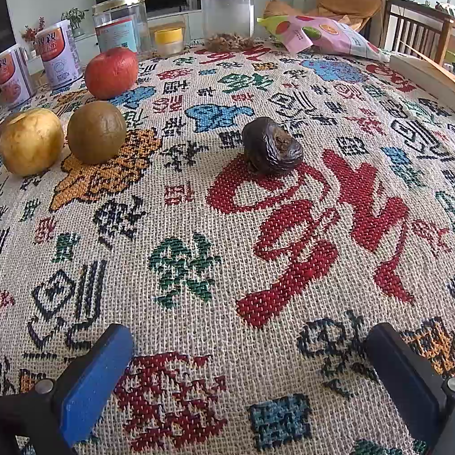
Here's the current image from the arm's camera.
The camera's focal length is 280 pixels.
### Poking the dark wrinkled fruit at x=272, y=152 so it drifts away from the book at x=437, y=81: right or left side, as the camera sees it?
right

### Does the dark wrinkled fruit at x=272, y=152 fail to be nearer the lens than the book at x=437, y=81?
no

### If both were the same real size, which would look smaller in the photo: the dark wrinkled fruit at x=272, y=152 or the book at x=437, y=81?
the book

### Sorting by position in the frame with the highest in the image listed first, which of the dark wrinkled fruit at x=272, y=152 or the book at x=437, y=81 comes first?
the book

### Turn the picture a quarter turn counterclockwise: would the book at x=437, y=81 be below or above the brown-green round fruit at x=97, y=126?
above

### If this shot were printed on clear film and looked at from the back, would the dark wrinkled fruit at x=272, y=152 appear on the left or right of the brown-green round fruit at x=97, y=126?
left

